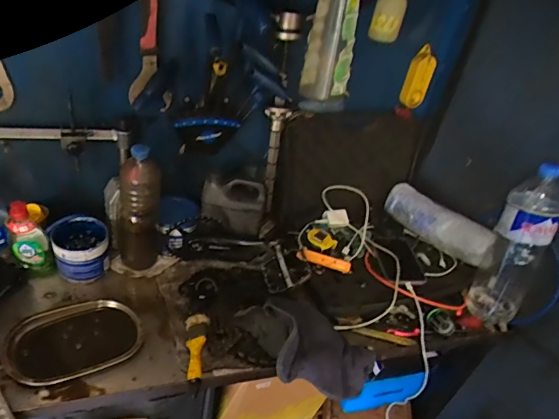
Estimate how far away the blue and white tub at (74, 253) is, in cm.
86.5
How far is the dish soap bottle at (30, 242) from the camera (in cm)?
84.5
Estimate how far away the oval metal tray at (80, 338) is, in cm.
74.0
